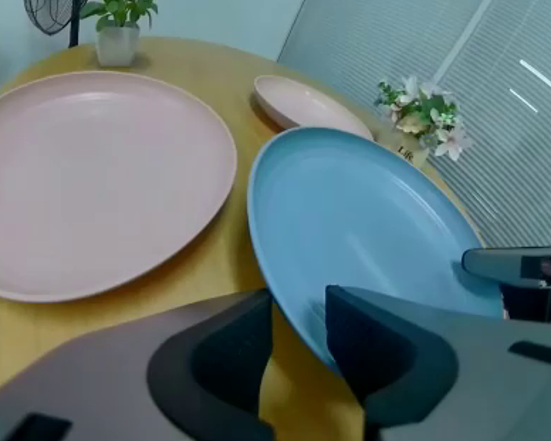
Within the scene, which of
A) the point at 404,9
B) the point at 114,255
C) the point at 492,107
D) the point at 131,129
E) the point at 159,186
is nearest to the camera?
the point at 114,255

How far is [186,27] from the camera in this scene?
0.978 meters

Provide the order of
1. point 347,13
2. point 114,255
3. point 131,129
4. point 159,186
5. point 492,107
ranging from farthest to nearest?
point 347,13 > point 492,107 > point 131,129 > point 159,186 > point 114,255

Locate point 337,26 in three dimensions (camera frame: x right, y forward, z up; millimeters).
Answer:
(338, 896, 1113)

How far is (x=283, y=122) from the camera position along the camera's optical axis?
0.928 feet

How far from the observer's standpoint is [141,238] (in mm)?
123

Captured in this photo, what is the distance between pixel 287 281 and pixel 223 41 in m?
1.619

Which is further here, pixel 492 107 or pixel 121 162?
pixel 492 107

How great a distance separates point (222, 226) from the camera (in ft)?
0.529

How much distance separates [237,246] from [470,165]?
38.56 inches

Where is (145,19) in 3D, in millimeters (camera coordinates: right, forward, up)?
(-828, 851, 1159)

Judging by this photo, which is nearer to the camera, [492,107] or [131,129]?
[131,129]

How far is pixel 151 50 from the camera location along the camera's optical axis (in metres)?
0.338

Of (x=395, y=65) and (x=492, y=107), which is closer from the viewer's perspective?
(x=492, y=107)

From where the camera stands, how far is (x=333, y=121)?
15.83 inches

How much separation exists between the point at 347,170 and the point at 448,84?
3.035ft

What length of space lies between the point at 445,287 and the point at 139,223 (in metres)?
0.242

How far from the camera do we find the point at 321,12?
36.69 inches

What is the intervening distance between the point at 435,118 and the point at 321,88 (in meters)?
0.419

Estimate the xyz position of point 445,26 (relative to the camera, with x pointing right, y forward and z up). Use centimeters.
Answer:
(71.3, 51.2, 80.5)

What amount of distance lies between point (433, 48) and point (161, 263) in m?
1.155

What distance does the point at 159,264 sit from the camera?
0.104 meters

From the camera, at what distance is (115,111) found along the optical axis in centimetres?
18.2
